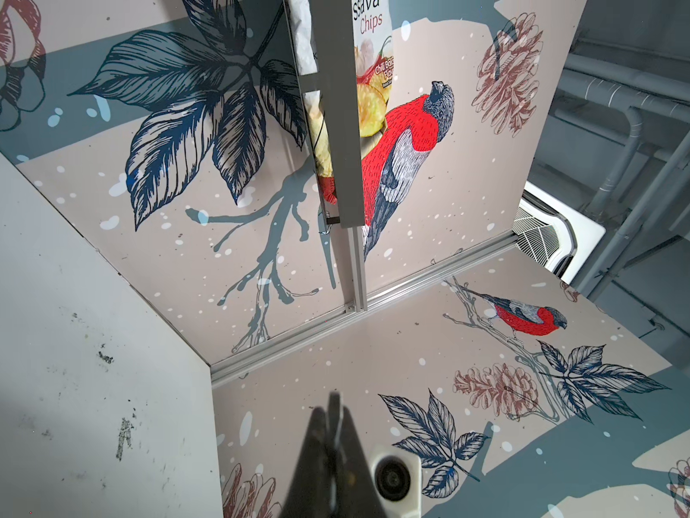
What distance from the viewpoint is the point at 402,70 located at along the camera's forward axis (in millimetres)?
491

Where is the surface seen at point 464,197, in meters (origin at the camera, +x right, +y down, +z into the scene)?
(0.302, -0.148, 0.759)

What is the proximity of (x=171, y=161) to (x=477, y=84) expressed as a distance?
22.41 inches

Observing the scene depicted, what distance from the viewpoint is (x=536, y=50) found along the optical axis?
1.919 feet

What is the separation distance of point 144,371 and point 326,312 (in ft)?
1.50

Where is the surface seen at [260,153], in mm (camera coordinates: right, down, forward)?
(-142, -164, 472)

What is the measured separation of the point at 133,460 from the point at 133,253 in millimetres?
290

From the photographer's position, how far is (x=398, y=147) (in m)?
0.58

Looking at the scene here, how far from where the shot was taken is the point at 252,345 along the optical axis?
30.06 inches

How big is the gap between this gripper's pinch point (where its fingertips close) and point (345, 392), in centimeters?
64.9

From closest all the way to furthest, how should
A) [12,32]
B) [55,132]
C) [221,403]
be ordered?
1. [12,32]
2. [55,132]
3. [221,403]

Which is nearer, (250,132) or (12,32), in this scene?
(12,32)

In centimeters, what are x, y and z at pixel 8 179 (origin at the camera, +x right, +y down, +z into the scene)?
(-36.7, -8.0, 29.3)

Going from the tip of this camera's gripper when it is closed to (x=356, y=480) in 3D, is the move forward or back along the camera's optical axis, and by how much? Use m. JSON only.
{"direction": "back", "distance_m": 0.029}

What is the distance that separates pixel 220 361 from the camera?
0.74 m

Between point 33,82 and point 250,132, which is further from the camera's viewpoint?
point 250,132

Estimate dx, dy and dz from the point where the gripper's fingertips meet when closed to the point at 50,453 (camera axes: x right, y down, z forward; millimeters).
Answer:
(-255, 112, 150)

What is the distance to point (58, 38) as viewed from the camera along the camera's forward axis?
11.54 inches

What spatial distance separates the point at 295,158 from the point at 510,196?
0.64m

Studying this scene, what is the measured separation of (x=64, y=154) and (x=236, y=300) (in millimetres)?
383

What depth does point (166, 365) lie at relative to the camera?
49.1 centimetres

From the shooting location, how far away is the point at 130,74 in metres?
0.34

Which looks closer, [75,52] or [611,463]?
[75,52]

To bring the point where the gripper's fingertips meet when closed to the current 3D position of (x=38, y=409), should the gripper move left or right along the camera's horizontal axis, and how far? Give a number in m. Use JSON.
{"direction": "left", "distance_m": 0.269}

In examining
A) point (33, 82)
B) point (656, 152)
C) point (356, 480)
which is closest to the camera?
point (356, 480)

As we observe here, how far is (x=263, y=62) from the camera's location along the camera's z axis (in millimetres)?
396

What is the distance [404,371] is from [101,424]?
577mm
